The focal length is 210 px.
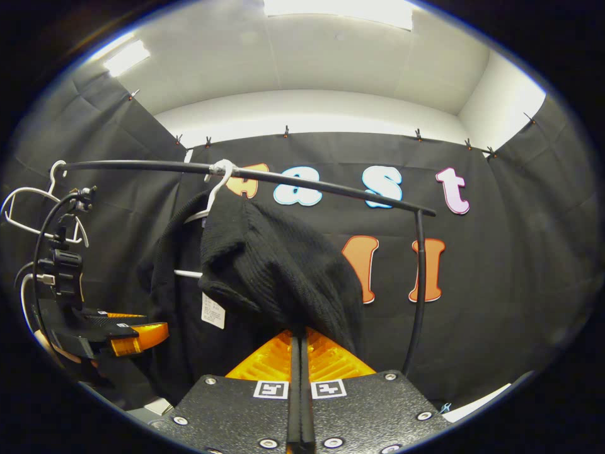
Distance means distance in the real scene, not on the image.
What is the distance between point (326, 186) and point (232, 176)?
0.540 ft

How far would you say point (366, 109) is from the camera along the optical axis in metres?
1.79

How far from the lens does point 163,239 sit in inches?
10.40

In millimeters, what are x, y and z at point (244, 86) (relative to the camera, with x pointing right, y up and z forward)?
(-747, 2145, 1985)

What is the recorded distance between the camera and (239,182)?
3.740 ft

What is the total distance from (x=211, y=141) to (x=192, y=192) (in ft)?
1.89

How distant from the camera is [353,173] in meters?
1.00

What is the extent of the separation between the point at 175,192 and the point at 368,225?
1259mm

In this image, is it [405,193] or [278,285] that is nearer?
[278,285]

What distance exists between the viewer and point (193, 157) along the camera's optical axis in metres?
1.34

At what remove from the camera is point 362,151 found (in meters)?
1.04

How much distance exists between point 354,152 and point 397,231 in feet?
1.82

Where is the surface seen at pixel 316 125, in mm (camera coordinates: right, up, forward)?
(104, 796, 1230)

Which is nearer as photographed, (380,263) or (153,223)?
(380,263)

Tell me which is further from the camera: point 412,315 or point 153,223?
point 153,223

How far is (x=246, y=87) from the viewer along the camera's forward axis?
6.645 feet

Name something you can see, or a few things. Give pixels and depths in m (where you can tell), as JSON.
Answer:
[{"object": "black knit garment", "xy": [275, 272], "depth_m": 0.134}, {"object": "empty white hanger", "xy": [38, 208]}, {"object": "black rail", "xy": [324, 186], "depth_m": 0.354}]

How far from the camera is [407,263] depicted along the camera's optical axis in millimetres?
770
